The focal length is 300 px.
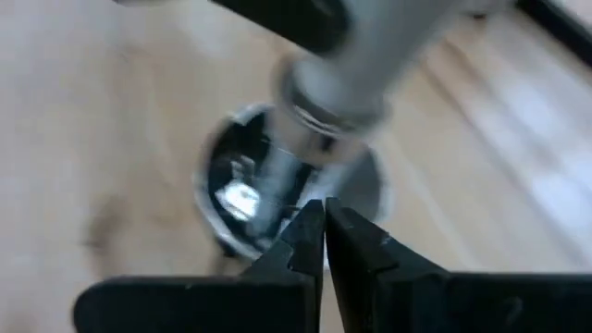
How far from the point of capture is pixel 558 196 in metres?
0.208

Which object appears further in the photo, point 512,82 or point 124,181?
point 512,82

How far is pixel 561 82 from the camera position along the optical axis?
0.285 m

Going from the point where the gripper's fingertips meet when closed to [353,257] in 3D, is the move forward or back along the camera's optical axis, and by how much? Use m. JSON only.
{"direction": "back", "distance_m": 0.034}

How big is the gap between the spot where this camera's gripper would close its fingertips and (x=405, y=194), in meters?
0.096

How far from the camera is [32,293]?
12.7 cm

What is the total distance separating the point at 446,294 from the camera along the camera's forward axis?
0.038 metres

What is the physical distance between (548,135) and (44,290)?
0.341m

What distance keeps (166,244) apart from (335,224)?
9.7 cm

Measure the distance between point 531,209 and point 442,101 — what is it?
99mm

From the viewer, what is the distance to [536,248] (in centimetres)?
18.3

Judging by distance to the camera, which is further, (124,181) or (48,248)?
(124,181)

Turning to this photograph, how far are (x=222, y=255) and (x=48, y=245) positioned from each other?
0.079 m

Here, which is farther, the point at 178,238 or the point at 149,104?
the point at 149,104

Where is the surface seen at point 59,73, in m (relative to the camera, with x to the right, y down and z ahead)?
(-0.152, -0.060, 0.190)

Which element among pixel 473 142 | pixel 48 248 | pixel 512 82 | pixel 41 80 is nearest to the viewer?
pixel 48 248

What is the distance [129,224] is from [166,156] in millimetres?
42

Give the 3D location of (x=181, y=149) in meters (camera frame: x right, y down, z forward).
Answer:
(-0.068, -0.011, 0.177)

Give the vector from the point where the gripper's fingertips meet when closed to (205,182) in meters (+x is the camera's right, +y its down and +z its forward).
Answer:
(-0.060, -0.011, 0.053)

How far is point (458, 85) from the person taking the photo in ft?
0.836

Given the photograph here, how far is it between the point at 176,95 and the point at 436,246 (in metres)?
0.185

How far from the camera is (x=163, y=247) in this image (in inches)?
5.75

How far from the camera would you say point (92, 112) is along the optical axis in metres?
0.179

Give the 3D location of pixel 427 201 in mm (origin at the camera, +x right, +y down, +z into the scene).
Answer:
(81, 21, 187)

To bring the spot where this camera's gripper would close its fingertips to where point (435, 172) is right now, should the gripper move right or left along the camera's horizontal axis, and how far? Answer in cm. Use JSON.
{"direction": "right", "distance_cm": 8.1}

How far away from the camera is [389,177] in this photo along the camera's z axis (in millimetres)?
192

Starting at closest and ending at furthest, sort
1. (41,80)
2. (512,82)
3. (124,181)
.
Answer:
1. (124,181)
2. (41,80)
3. (512,82)
